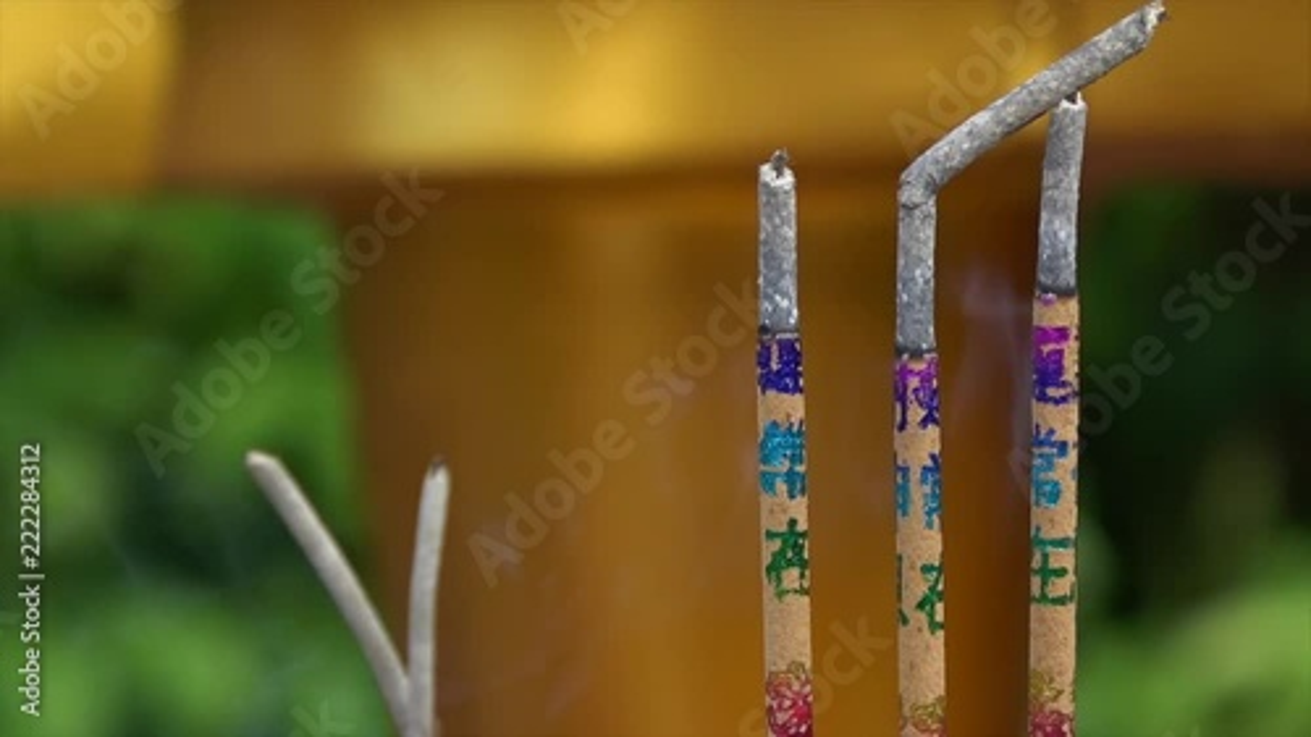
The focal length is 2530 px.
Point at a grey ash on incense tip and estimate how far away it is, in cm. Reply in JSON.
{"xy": [1060, 198], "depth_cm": 45.0}
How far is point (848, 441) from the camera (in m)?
0.499
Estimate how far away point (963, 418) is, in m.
0.498
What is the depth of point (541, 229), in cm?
49.5
